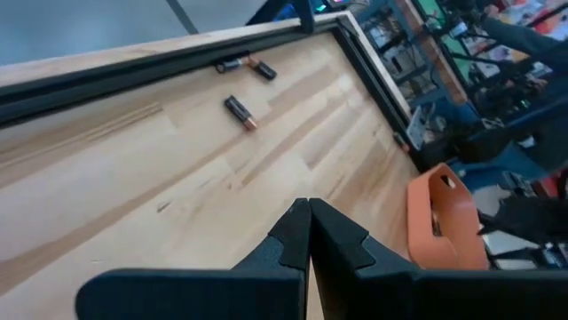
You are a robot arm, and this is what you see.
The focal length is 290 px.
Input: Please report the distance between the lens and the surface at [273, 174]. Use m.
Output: 0.357 metres
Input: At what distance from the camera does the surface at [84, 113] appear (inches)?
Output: 9.3 inches
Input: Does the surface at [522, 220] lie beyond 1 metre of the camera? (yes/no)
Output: No
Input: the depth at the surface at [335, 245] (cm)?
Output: 7.1 centimetres
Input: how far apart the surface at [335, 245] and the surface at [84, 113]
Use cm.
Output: 25.1 centimetres
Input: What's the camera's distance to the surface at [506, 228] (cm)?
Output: 43.4 centimetres
